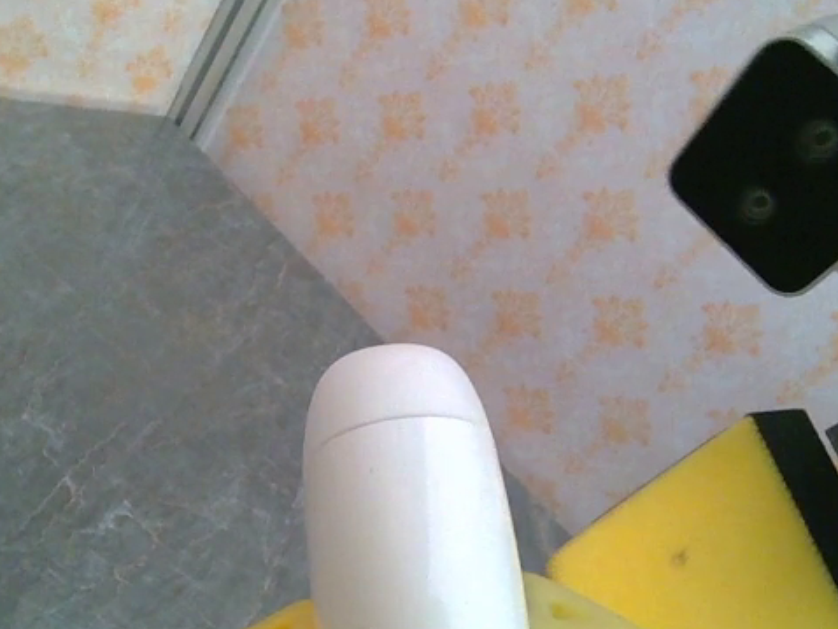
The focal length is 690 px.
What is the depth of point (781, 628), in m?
0.118
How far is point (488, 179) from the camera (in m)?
0.641
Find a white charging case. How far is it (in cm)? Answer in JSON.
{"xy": [418, 551], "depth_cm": 6.0}
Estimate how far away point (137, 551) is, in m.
0.357
